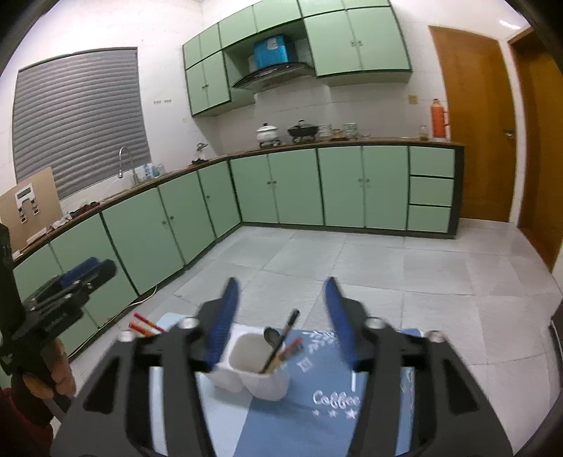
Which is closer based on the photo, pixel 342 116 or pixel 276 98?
pixel 342 116

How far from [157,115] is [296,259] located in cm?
204.2

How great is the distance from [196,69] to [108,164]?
1445 millimetres

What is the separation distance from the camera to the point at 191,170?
168.5cm

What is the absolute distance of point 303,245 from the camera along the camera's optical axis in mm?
1789

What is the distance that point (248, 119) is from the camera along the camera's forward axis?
2341mm

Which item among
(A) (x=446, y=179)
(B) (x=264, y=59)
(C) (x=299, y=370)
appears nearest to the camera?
(C) (x=299, y=370)

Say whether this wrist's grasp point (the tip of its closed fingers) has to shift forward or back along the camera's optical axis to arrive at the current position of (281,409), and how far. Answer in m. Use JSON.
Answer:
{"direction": "forward", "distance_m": 0.136}

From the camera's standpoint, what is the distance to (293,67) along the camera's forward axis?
144.8 cm

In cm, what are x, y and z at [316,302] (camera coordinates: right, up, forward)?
(19.0, -41.4, 116.9)

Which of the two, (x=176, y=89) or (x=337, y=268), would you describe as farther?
(x=176, y=89)

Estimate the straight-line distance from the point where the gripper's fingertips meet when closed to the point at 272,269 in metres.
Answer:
1.439

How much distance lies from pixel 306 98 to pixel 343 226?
1369 millimetres

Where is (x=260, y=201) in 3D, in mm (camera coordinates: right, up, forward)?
(-226, 282, 2149)

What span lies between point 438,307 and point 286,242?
131.8cm

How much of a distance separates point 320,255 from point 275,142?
1215mm

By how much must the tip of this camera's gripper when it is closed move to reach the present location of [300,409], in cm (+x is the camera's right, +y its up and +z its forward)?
(2.8, -25.6, 13.1)

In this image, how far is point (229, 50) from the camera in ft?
5.403

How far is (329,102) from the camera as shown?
1.864 m

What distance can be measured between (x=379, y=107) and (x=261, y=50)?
4.270 ft

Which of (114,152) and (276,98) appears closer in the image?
(114,152)

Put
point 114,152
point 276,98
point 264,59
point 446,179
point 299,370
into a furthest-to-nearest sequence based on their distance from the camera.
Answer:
point 276,98 > point 264,59 > point 114,152 > point 446,179 > point 299,370

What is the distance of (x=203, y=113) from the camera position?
214.7cm

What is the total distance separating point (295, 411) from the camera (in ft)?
0.845

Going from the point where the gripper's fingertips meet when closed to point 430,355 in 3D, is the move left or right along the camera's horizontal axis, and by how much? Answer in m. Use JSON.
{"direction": "right", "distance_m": 0.055}

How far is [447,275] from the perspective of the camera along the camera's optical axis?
109.0 centimetres

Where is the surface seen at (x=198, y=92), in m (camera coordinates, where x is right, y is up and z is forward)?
(-0.966, 1.570, 1.969)
